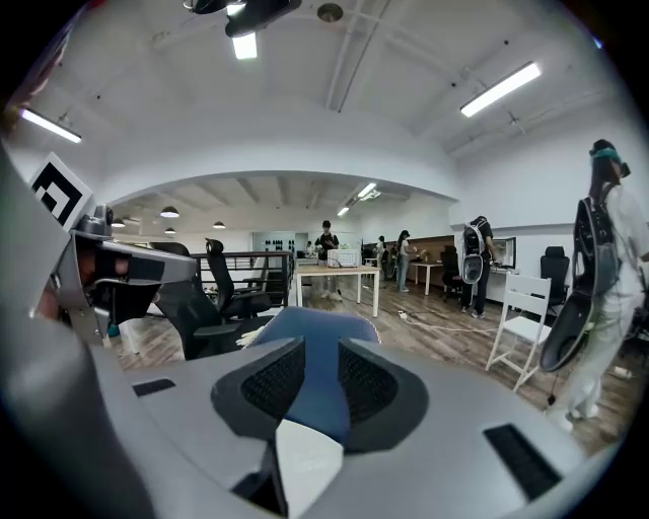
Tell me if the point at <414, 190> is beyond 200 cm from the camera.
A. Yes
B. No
A
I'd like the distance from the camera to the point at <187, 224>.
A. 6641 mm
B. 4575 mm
B
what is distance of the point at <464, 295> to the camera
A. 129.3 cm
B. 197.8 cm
B
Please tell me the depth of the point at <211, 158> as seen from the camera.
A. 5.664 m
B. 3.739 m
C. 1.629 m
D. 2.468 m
C
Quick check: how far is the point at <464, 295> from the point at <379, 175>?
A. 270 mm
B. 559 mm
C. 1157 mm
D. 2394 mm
D
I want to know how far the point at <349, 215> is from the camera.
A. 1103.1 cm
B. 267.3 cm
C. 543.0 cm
C
